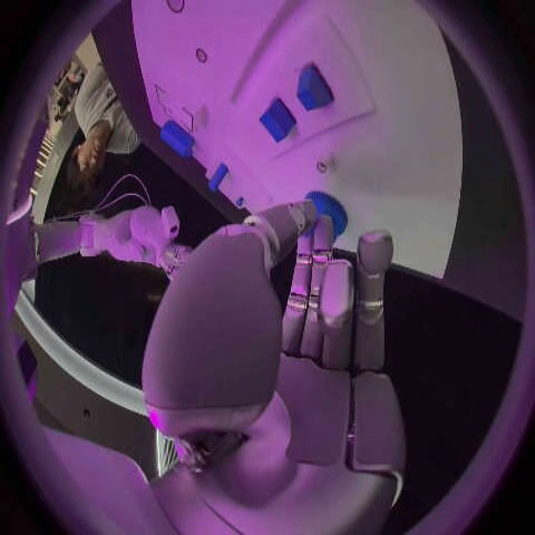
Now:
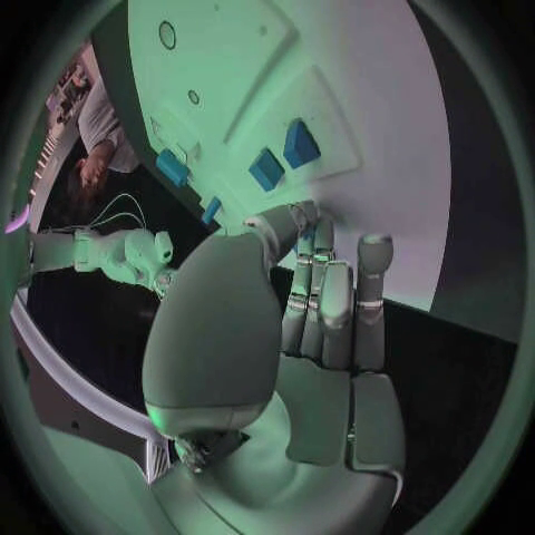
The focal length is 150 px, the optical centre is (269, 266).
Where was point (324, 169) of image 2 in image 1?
[338, 116]
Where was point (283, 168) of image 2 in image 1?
[295, 119]
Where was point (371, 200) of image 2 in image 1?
[386, 149]
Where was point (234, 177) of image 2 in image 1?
[242, 137]
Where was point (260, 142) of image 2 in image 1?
[270, 92]
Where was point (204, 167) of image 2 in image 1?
[210, 132]
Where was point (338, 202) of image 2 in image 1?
[351, 153]
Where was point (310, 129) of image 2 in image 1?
[323, 73]
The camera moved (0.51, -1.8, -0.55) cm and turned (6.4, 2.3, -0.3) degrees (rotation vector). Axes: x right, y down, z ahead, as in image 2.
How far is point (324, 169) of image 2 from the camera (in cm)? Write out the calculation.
Match in image 1: (338, 116)
Lens distortion: too large to triangulate
Depth: about 8.9 cm
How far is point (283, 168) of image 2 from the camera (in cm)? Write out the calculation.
Match in image 1: (295, 119)
Lens distortion: too large to triangulate
Depth: about 11.1 cm
